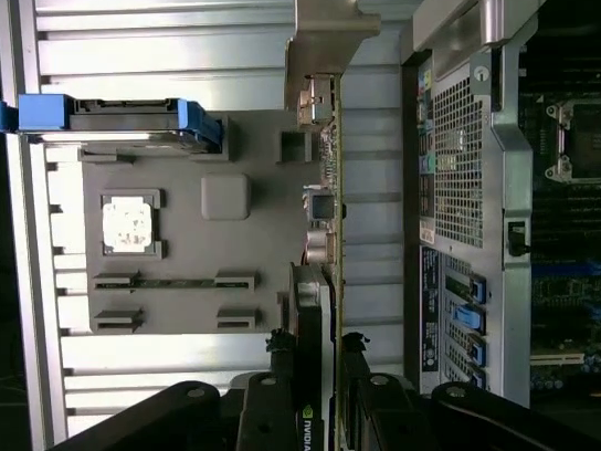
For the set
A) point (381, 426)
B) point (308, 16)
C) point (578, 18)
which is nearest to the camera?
point (381, 426)

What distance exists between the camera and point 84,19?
392 millimetres

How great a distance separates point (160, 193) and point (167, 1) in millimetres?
177

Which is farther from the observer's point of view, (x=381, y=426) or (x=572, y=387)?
(x=572, y=387)

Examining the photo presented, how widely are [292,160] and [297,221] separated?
6.0 centimetres

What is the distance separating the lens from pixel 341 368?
0.438 feet

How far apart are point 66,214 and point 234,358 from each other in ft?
0.697

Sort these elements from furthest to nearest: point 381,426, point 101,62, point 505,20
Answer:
point 101,62, point 505,20, point 381,426

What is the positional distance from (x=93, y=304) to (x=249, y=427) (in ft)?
1.233

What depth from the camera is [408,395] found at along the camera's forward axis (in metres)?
0.105

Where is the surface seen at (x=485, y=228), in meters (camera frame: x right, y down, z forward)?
(0.114, 0.002, 0.269)

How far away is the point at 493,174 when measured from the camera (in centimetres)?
25.6

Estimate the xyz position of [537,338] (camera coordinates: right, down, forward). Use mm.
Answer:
(223, 107, 412)

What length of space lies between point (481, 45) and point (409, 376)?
0.293 meters

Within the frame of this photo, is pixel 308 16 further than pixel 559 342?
No

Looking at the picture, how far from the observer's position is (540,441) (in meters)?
0.083

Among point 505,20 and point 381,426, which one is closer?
point 381,426

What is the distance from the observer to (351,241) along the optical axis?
0.416 m

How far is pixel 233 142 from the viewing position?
1.258 feet

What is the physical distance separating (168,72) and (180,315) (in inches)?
9.00

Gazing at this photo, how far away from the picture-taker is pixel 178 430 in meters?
0.091

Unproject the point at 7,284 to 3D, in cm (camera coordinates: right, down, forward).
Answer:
(-87.4, 17.7, 126.9)

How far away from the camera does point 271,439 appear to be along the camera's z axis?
3.23 inches
